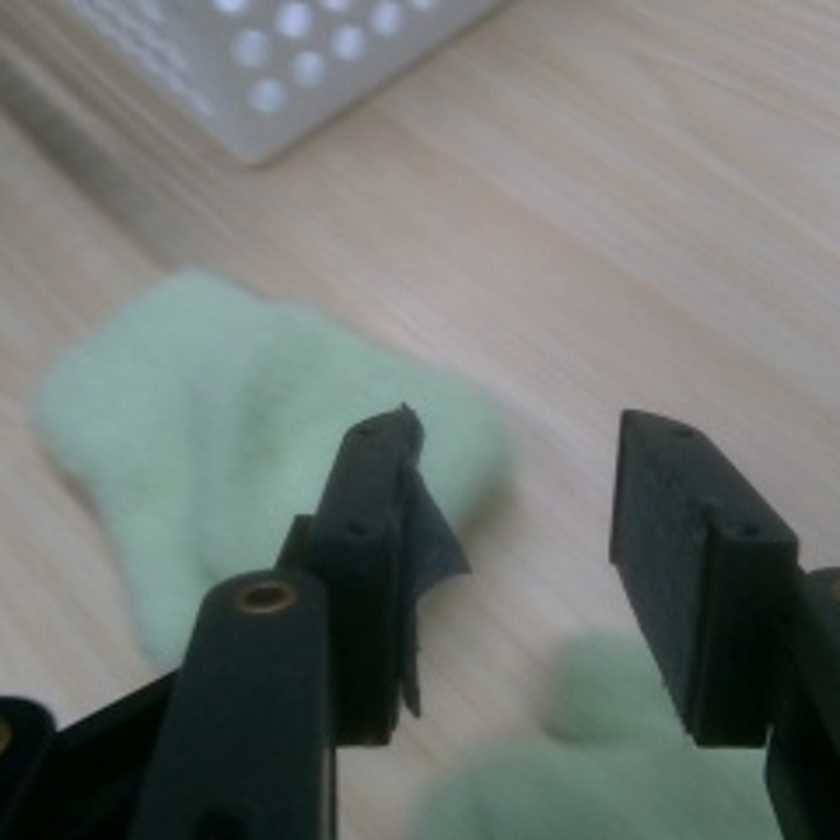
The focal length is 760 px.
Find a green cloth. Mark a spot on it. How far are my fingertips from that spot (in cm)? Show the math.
Where the fingertips would meet: pixel (507, 464), depth ≈ 11.2 cm
Green cloth: pixel (162, 411), depth ≈ 19.3 cm
Ahead = object depth - fingertip depth = 19.3 - 11.2 = 8.1 cm
Right of the fingertips ≈ -8.1 cm
Down from the fingertips ≈ -0.9 cm
Distance = √(ahead² + right² + down²) = √(8.1² + (-8.1)² + (-0.9)²) = 11.5 cm
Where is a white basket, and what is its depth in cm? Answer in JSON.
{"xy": [264, 64], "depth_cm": 21.0}
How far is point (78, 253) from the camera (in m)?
0.23
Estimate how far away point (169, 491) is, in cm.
18.3
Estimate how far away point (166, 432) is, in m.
0.19
